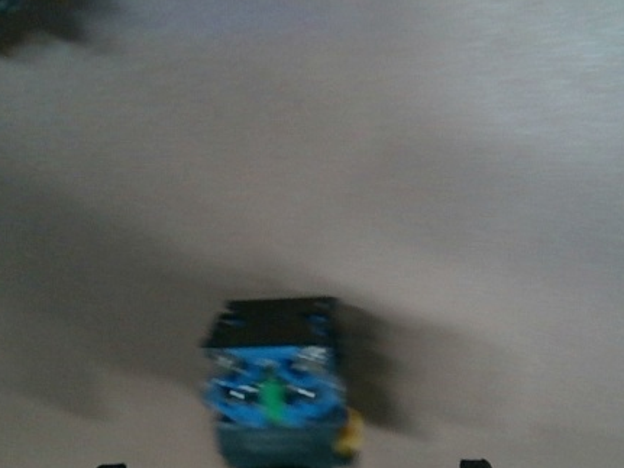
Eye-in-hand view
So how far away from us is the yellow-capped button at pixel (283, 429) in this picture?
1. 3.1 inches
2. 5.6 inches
2. 5.6 inches
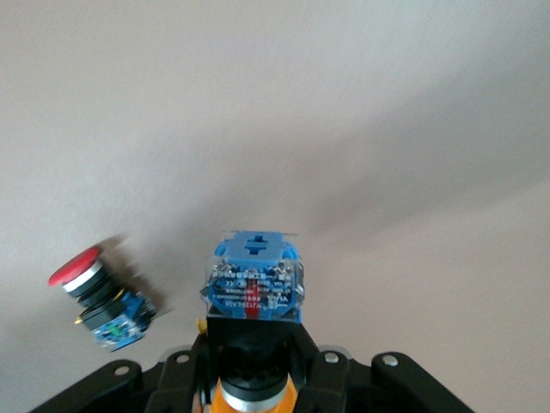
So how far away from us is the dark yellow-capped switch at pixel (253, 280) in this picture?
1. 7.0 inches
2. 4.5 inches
2. 4.5 inches
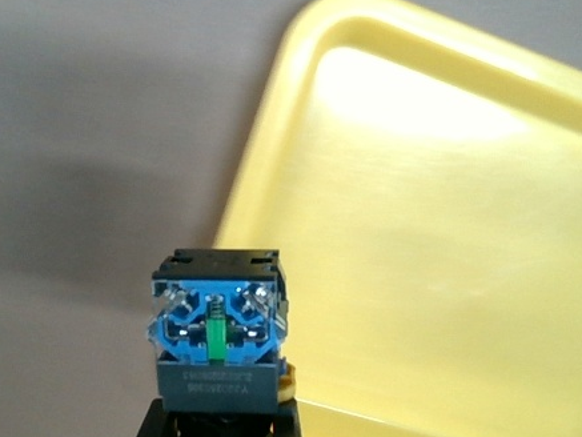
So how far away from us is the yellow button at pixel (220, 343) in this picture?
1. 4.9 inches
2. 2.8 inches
1. 4.9 inches
